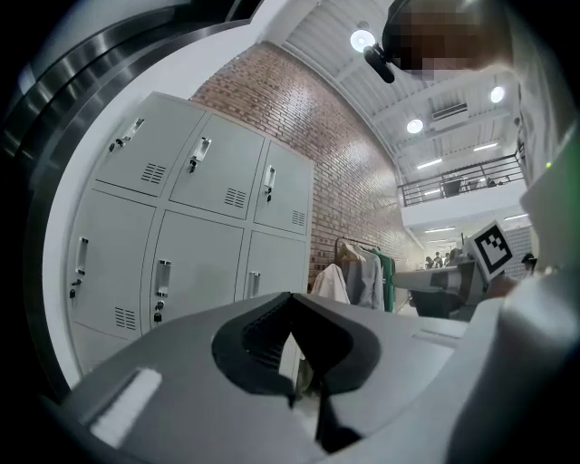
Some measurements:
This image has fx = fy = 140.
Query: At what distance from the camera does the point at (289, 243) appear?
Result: roughly 61.5 cm
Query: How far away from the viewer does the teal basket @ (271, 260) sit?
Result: can't see any teal basket
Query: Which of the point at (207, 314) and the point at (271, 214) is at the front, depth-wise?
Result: the point at (207, 314)
